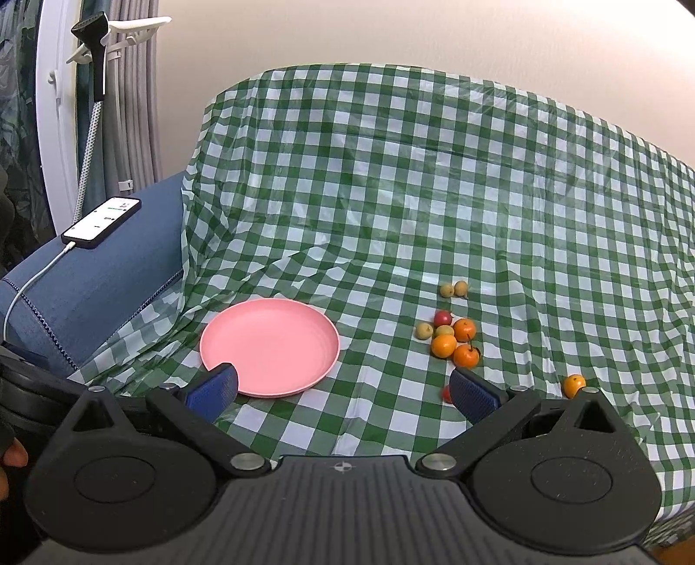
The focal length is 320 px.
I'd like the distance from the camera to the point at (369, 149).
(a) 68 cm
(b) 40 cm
a

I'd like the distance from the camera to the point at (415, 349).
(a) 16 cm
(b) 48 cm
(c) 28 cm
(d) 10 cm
b

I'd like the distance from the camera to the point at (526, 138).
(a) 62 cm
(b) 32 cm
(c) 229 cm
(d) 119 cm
a

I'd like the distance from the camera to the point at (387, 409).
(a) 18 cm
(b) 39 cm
b

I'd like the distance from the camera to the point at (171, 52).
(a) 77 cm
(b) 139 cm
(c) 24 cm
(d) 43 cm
a

